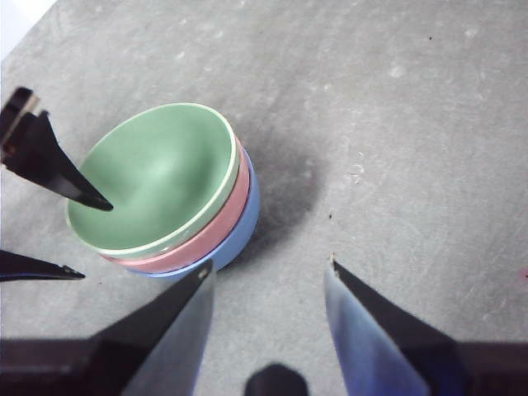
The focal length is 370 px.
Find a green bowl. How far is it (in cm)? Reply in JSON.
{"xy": [166, 165], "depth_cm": 37.7}
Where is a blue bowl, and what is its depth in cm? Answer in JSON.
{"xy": [224, 253], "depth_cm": 29.6}
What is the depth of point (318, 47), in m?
0.47
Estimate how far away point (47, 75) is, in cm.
66.1
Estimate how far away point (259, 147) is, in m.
0.42
